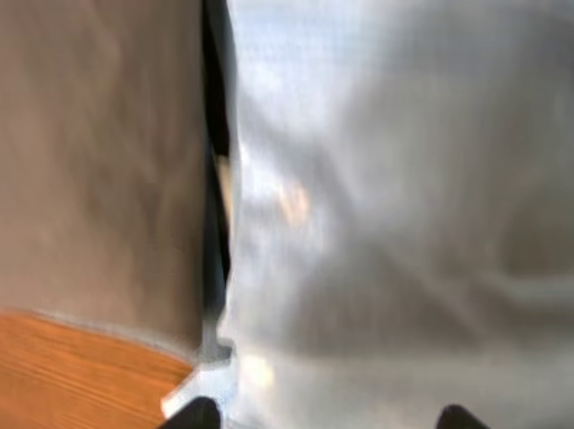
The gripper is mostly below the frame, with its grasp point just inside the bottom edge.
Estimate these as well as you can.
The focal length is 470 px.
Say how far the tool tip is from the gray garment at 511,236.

About 7 centimeters.

